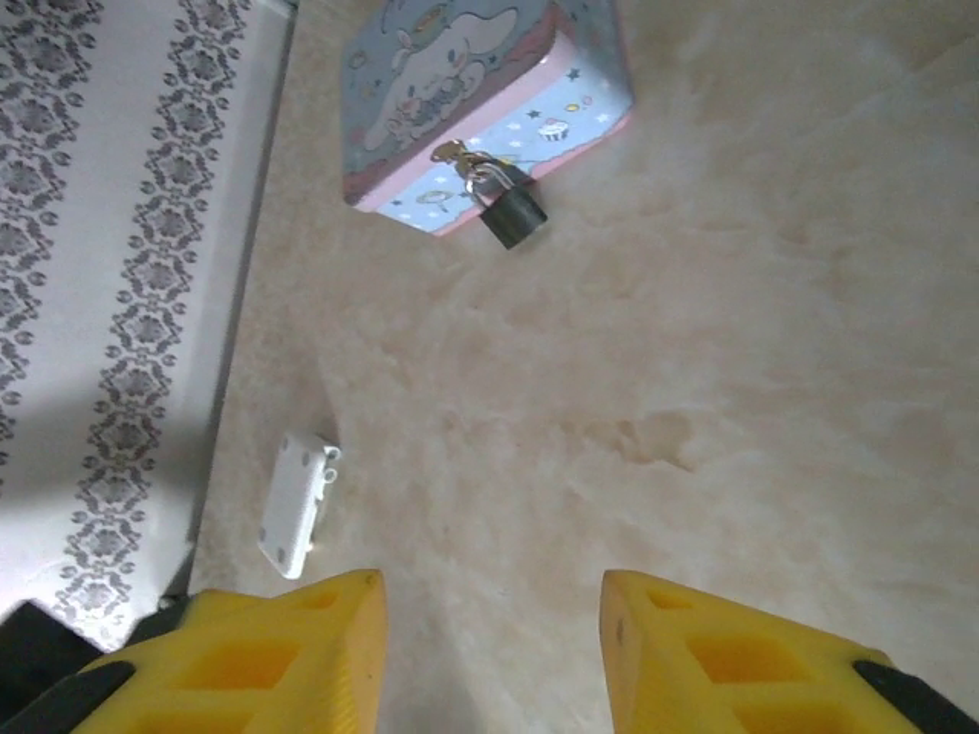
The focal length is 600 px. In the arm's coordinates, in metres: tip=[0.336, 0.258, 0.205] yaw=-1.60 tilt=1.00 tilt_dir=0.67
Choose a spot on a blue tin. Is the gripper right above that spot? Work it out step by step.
Blue tin: pixel (461, 78)
Spot straight below the gripper: (850, 553)
Offset right in the picture ≈ -0.130 m
Offset up in the picture ≈ 0.238 m
Picture right, in the arm's axes = (cos(yaw), sin(yaw)) = (cos(-1.60), sin(-1.60)) = (-0.029, -1.000)
Picture up, in the arm's axes = (-sin(yaw), cos(yaw)) = (1.000, -0.029)
Move = offset right × picture right + offset up × picture up = -0.130 × (-0.029, -1.000) + 0.238 × (1.000, -0.029) = (0.242, 0.123) m
New position = tip + move = (0.336, 0.258) + (0.242, 0.123) = (0.578, 0.381) m
Length of the move = √(0.242² + 0.123²) = 0.271 m
Lined up (within 0.02 m)? 0.271 ≥ 0.02, so no
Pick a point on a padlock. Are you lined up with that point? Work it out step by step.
Padlock: pixel (513, 214)
Spot straight below the gripper: (850, 553)
Offset right in the picture ≈ -0.144 m
Offset up in the picture ≈ 0.186 m
Picture right, in the arm's axes = (cos(yaw), sin(yaw)) = (cos(-1.60), sin(-1.60)) = (-0.029, -1.000)
Picture up, in the arm's axes = (-sin(yaw), cos(yaw)) = (1.000, -0.029)
Move = offset right × picture right + offset up × picture up = -0.144 × (-0.029, -1.000) + 0.186 × (1.000, -0.029) = (0.190, 0.139) m
New position = tip + move = (0.336, 0.258) + (0.190, 0.139) = (0.526, 0.397) m
Length of the move = √(0.190² + 0.139²) = 0.235 m
Lined up (within 0.02 m)? 0.235 ≥ 0.02, so no
